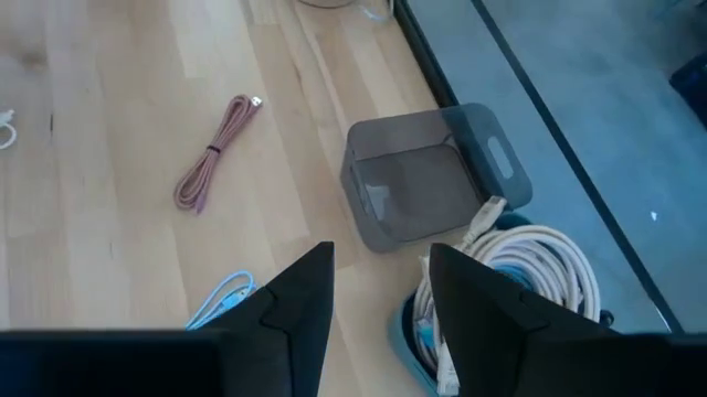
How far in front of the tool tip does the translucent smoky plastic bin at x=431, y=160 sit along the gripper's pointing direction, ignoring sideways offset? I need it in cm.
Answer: In the gripper's forward direction, the gap from the tips to the translucent smoky plastic bin at x=431, y=160 measures 37.9 cm.
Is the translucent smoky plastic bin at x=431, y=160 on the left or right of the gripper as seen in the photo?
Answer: Relative to the gripper, the translucent smoky plastic bin at x=431, y=160 is on the right.
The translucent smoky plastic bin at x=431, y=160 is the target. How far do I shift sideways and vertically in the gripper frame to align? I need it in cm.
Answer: In the tool frame, pointing the fingers straight at the translucent smoky plastic bin at x=431, y=160 calls for a shift of 9.6 cm to the right and 7.0 cm down.
